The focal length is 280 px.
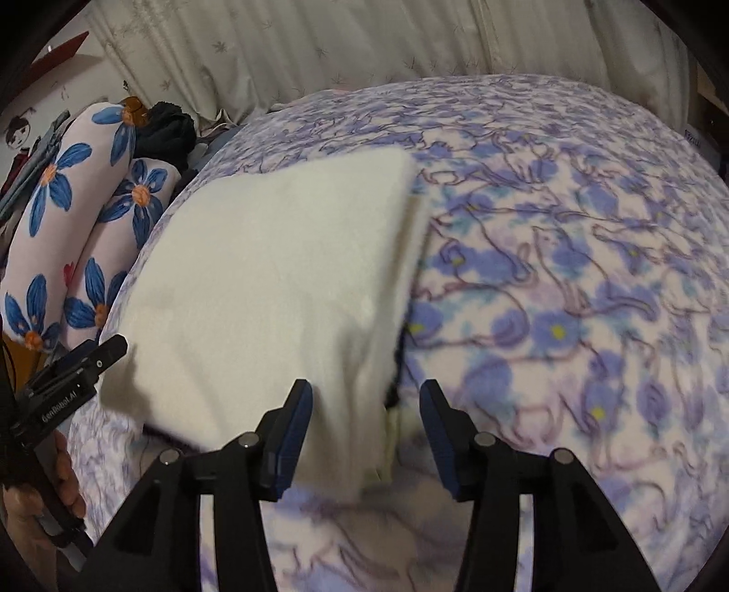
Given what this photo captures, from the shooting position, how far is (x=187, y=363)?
177 mm

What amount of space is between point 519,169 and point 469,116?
7.93 inches

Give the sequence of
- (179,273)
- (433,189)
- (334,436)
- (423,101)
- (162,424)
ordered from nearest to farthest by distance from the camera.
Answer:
(334,436) → (162,424) → (179,273) → (433,189) → (423,101)

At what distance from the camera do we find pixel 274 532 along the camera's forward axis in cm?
16.3

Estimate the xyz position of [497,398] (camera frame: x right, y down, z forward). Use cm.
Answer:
(9.6, 6.2, 18.1)

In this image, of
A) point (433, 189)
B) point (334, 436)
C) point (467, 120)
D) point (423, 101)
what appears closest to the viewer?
point (334, 436)

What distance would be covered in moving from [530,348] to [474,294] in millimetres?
66

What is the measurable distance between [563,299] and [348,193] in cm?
19.9

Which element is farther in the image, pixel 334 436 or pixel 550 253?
pixel 550 253

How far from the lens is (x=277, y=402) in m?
0.146

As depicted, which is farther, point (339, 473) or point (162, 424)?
point (162, 424)

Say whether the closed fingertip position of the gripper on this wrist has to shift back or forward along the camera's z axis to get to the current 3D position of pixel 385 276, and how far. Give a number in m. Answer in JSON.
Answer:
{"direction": "forward", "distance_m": 0.044}

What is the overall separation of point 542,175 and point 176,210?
2.405ft

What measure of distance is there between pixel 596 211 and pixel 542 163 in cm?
10.6

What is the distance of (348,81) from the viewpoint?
801 millimetres

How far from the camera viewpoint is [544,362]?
180 mm

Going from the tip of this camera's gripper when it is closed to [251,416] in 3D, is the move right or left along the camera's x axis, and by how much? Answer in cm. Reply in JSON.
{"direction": "left", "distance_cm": 7.0}

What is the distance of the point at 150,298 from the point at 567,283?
38.0 cm

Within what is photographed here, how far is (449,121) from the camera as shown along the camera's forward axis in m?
0.399

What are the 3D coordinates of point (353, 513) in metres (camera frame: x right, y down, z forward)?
(-0.009, 0.143, 0.163)

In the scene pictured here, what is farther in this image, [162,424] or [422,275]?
[422,275]

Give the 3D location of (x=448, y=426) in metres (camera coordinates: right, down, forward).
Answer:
(0.027, 0.037, 0.084)

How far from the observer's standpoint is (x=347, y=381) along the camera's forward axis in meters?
0.144

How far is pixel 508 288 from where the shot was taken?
218 millimetres

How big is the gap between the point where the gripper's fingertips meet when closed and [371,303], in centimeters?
5.2

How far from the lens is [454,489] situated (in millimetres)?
65

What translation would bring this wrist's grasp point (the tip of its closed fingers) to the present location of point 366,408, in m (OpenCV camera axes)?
(-0.001, 0.016, 0.020)
